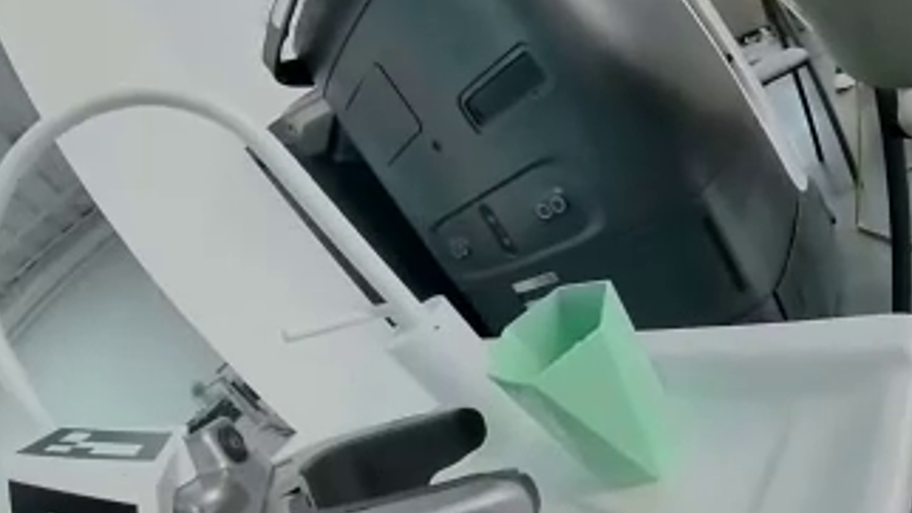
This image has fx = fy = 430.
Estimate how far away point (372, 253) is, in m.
0.251
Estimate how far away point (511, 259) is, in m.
0.667
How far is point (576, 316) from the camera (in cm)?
21.5
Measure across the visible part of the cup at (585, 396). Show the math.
True span ≈ 10.1 cm
Edges: (538, 302), (628, 482)
Span in the image = √((628 - 538)² + (482 - 302)²) = 201 px
